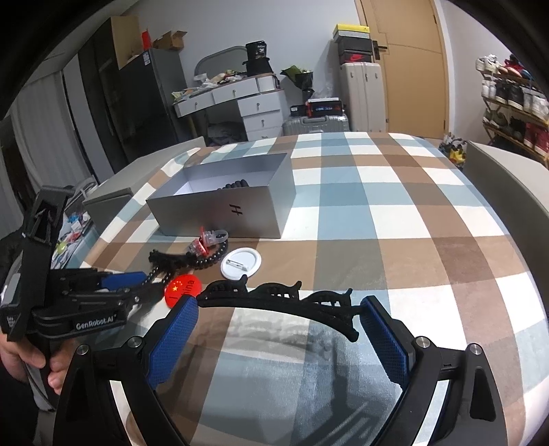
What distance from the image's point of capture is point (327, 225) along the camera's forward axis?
0.231 m

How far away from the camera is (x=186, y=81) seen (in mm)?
1669

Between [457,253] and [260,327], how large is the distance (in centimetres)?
20.6

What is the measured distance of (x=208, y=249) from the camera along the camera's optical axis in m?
0.235

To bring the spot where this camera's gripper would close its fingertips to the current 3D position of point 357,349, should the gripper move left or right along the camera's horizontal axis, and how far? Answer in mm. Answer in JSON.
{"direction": "right", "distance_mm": 52}

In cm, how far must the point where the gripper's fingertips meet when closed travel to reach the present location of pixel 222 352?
6.9

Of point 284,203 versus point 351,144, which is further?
point 351,144

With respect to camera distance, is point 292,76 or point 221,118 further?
point 221,118

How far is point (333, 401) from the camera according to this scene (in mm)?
101

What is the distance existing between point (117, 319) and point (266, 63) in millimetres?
1868

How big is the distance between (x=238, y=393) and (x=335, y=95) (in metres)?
2.185

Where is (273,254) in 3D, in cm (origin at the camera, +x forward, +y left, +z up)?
(21.3, 0.6, -1.7)

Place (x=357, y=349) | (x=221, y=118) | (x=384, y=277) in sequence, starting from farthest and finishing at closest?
(x=221, y=118) > (x=384, y=277) > (x=357, y=349)

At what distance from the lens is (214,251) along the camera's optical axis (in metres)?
0.233

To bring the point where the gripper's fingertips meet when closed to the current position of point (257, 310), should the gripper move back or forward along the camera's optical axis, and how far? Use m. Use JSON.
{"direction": "forward", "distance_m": 0.037}

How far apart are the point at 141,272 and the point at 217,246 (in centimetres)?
9.8

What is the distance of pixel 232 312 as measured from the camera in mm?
169

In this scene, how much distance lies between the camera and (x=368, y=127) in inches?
54.19

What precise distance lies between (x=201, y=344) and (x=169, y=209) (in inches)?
6.73

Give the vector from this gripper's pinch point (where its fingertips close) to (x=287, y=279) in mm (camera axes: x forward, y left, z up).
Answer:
(57, -5, -1)

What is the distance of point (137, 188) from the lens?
0.418 m

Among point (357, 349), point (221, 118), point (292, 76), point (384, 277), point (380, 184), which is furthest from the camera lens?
point (221, 118)

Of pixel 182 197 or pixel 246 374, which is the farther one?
pixel 182 197

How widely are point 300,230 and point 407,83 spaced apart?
7.380ft

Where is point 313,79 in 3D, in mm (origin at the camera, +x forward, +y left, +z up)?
(1578, -315, 1507)

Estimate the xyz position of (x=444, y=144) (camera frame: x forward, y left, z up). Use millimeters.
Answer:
(1327, -1464, 836)

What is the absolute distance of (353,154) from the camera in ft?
1.248
